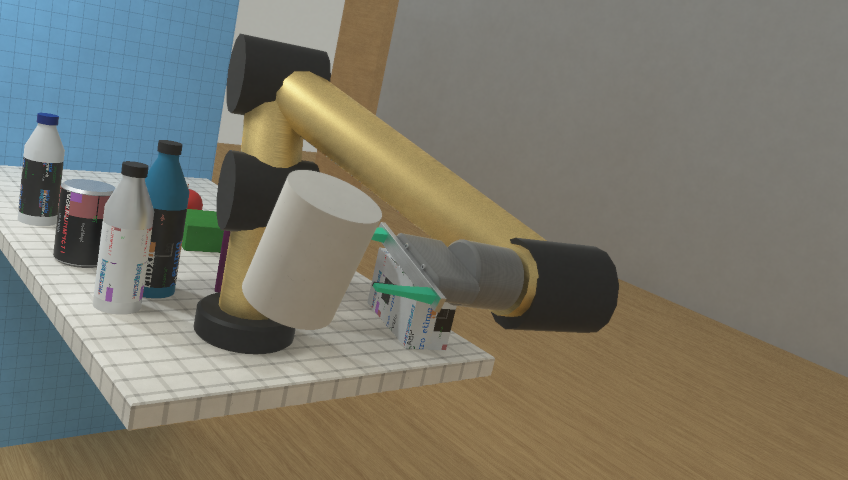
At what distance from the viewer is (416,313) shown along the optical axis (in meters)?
1.038

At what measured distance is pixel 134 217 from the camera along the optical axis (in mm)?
926

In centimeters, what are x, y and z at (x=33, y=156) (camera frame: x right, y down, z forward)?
(-59.1, -12.6, 117.7)

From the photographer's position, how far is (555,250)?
2.586 ft

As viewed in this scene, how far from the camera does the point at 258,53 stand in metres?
0.891

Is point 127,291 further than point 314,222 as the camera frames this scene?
Yes

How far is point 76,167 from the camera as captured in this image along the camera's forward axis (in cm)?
159.2

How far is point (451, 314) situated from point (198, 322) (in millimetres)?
333

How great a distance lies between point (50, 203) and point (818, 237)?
135.85 inches

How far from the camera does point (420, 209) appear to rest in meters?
0.839

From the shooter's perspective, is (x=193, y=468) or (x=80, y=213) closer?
(x=80, y=213)

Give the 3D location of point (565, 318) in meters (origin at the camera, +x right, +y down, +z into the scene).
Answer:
(0.143, 0.079, 0.784)

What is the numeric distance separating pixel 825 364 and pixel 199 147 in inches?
123.49

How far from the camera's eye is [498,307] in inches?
29.73

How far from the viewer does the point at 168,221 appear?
100.5 centimetres

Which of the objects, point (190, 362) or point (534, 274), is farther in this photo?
point (190, 362)

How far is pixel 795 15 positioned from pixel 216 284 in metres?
3.541

